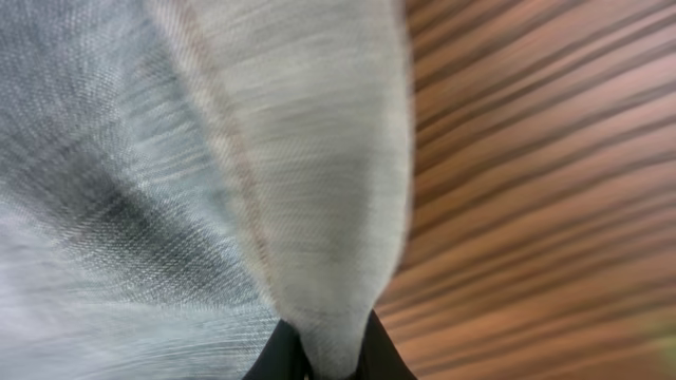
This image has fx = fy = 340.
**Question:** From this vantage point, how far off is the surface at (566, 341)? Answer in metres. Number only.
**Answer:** 0.110

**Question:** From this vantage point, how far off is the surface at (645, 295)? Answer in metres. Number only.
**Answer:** 0.098

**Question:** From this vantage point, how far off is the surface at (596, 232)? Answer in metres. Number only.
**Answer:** 0.087

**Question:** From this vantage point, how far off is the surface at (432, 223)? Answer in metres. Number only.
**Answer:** 0.087

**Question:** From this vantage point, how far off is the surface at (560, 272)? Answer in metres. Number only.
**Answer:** 0.095

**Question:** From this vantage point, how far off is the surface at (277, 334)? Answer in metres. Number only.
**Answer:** 0.070

